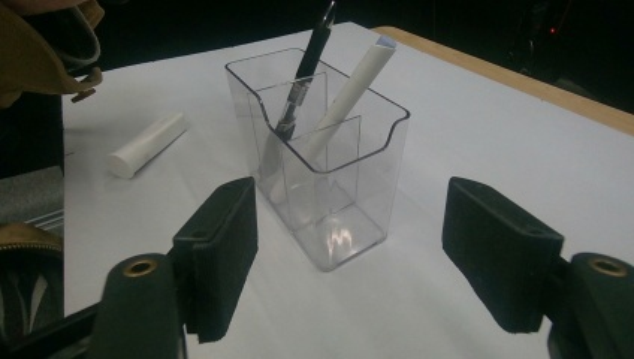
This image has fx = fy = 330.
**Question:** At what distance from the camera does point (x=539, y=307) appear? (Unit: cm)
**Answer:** Roughly 6.6 cm

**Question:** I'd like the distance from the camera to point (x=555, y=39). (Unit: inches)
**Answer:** Roughly 72.9 in

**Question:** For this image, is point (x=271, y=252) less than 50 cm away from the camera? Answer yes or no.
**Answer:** Yes

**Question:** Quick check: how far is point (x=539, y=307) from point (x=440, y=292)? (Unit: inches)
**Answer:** Roughly 5.9 in

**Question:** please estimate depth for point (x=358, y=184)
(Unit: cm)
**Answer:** Roughly 17.7 cm

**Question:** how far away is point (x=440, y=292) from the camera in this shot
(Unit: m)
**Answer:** Roughly 0.205 m

